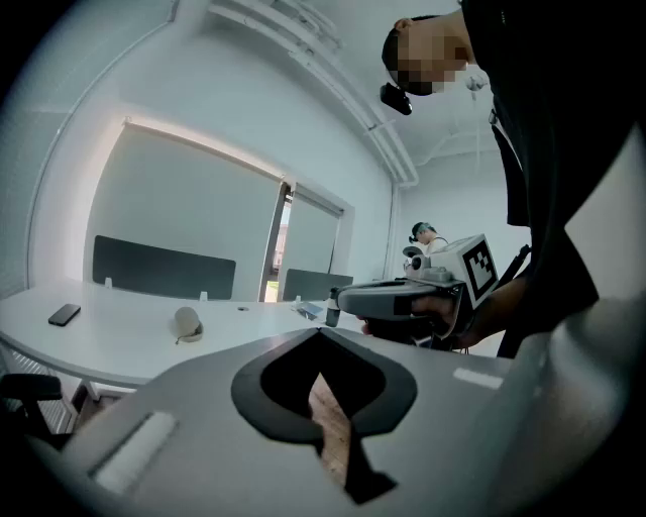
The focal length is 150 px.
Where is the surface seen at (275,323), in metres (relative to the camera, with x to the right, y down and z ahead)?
(-0.220, 0.325, 0.682)

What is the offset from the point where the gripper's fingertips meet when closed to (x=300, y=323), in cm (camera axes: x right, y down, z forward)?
(-11.3, 29.0, 62.4)

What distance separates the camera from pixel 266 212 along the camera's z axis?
110.2cm

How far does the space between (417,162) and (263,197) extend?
2.481 metres

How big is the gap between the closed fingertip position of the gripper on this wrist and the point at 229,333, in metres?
0.572

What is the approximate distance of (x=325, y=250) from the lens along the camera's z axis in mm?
1636

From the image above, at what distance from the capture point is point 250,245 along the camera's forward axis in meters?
1.043

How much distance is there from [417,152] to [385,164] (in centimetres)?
60.6

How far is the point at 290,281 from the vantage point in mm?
1047

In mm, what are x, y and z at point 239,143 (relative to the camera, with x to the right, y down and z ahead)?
(-525, -726, 789)

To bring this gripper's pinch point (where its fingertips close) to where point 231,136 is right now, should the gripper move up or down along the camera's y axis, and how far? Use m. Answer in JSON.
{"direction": "up", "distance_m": 0.813}

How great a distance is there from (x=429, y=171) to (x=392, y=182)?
26.98 inches

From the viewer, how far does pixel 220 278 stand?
29.50 inches

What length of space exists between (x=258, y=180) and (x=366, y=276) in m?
1.570

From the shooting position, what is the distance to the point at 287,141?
1009 millimetres

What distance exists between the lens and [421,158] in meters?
1.968

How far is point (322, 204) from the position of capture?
1.522m

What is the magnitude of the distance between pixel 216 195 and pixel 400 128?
2.311m

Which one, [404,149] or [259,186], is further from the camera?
[404,149]

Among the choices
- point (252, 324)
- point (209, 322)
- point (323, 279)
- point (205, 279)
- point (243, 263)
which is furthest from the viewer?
point (323, 279)

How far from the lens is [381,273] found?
2.162 m

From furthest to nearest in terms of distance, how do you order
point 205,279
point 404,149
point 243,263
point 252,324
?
point 404,149, point 243,263, point 205,279, point 252,324

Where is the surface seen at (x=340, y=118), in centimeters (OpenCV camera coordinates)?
(22.5, -157.3, 139.3)

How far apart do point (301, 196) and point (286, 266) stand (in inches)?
25.77

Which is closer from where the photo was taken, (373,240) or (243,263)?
(243,263)

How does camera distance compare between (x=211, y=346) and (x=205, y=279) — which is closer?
(x=211, y=346)

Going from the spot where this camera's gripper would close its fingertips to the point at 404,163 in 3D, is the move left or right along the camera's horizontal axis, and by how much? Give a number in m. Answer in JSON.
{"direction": "right", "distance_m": 1.265}
